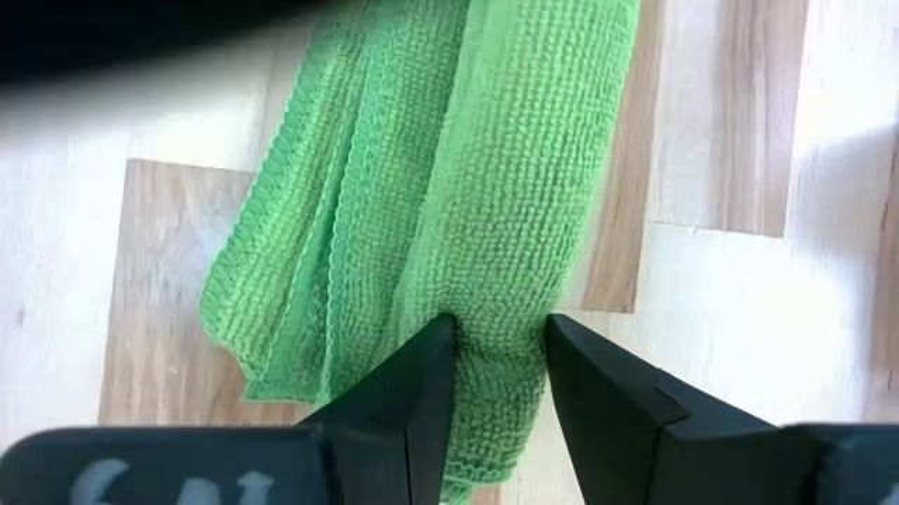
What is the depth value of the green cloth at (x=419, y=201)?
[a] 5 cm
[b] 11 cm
b

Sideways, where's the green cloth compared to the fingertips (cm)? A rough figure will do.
left: 2 cm

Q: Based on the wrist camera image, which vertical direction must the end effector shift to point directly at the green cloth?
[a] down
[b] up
b

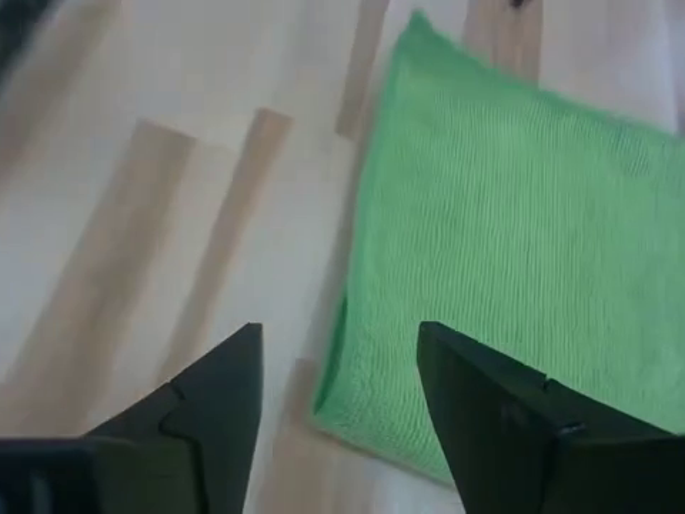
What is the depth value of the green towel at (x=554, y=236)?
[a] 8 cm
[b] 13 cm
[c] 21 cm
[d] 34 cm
c

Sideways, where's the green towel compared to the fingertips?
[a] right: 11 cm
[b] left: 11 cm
a

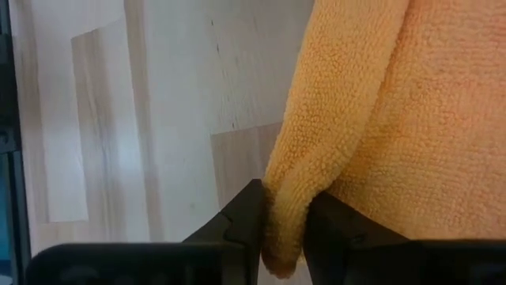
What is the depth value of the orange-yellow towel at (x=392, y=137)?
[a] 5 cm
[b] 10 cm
b

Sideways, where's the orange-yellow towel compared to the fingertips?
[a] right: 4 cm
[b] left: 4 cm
a

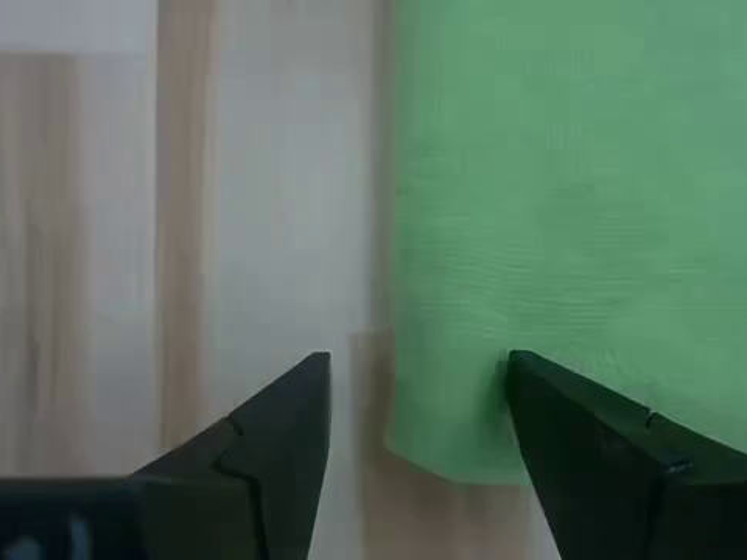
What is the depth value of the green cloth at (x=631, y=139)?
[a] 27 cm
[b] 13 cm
b

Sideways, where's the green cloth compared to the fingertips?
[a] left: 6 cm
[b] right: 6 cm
b

